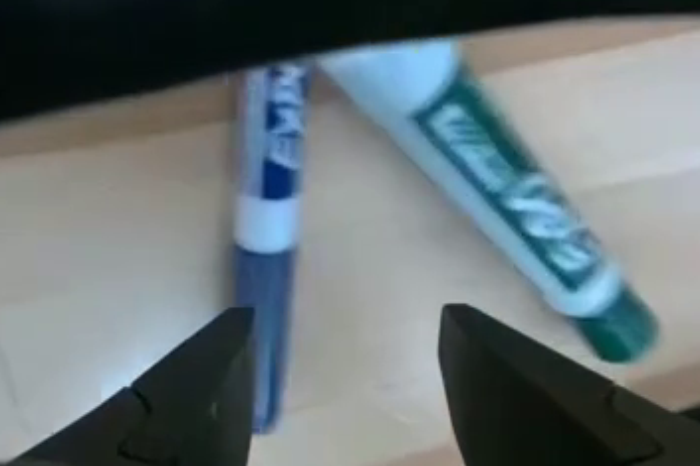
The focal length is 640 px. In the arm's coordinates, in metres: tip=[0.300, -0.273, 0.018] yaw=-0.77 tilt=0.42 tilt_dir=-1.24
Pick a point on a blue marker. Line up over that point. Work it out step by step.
Blue marker: at (258, 189)
Going straight down, the gripper lands at: (299, 260)
Offset right in the image: about -0.010 m
Offset up in the image: about 0.022 m
Image right, in the arm's axes = (cos(yaw), sin(yaw)) = (cos(-0.77), sin(-0.77)) = (0.718, -0.696)
Image up, in the arm's axes = (-sin(yaw), cos(yaw)) = (0.696, 0.718)
Move = offset right * image right + offset up * image up = -0.010 * (0.718, -0.696) + 0.022 * (0.696, 0.718) = (0.008, 0.023) m
Target = tip + move = (0.300, -0.273) + (0.008, 0.023) = (0.308, -0.250) m
Distance to move = sqrt(0.008^2 + 0.023^2) = 0.024 m
Lined up before the move (within 0.02 m)? 0.024 >= 0.02, so no
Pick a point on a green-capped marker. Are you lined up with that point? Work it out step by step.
Green-capped marker: at (407, 82)
Going straight down, the gripper lands at: (299, 260)
Offset right in the image: about 0.011 m
Offset up in the image: about 0.041 m
Image right, in the arm's axes = (cos(yaw), sin(yaw)) = (cos(-0.77), sin(-0.77)) = (0.718, -0.696)
Image up, in the arm's axes = (-sin(yaw), cos(yaw)) = (0.696, 0.718)
Move = offset right * image right + offset up * image up = 0.011 * (0.718, -0.696) + 0.041 * (0.696, 0.718) = (0.036, 0.022) m
Target = tip + move = (0.300, -0.273) + (0.036, 0.022) = (0.336, -0.251) m
Distance to move = sqrt(0.036^2 + 0.022^2) = 0.042 m
Lined up (within 0.02 m)? 0.042 >= 0.02, so no
